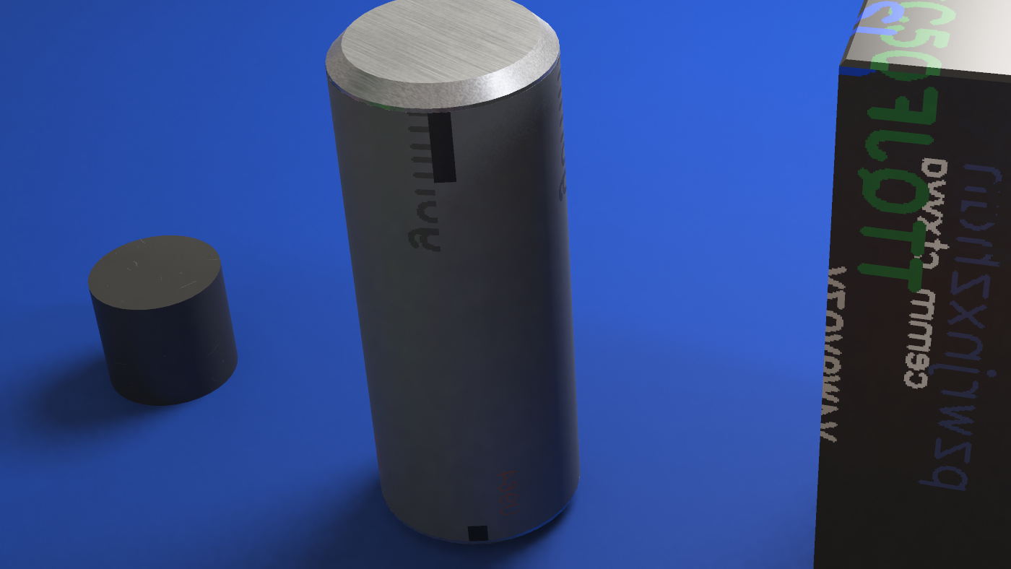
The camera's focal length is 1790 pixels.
Along the camera's viewing axis, the spot at pixel [409, 248] is sixteen inches out.
The can @ [461, 261] lies at a distance from the cylinder @ [164, 319] of about five inches.
The can @ [461, 261] appears at a camera distance of sixteen inches.
Relative to the camera, the cylinder @ [164, 319] sits at a depth of twenty inches.
A string stretched from the spot at pixel [143, 45] to the spot at pixel [455, 417] would measure thirteen inches.
